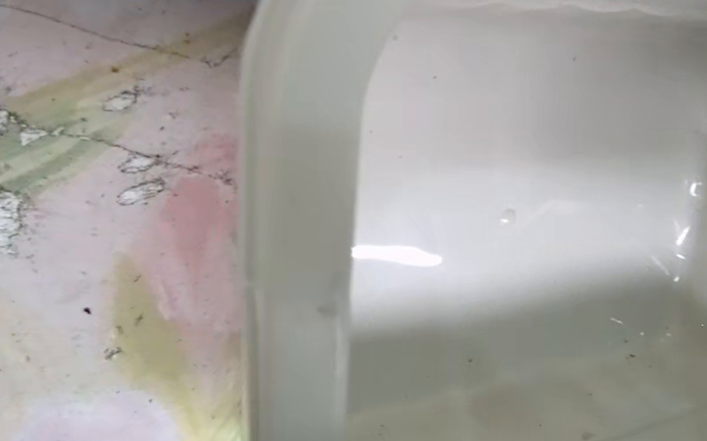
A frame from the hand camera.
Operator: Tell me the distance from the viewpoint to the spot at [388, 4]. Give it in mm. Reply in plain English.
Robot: The spot at [388, 4] sits about 70 mm away.
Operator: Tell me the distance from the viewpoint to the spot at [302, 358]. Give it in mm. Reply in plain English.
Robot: I'd say 82 mm.
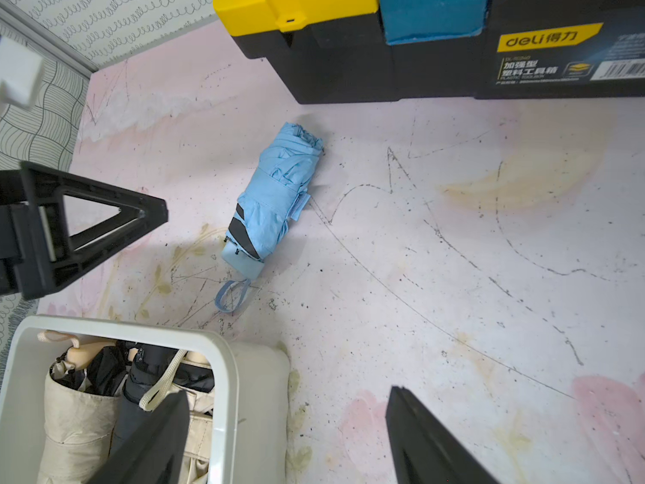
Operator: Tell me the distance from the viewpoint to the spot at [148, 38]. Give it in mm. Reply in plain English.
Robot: The spot at [148, 38] sits about 556 mm away.
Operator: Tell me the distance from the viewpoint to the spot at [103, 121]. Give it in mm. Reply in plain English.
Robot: I'd say 544 mm.
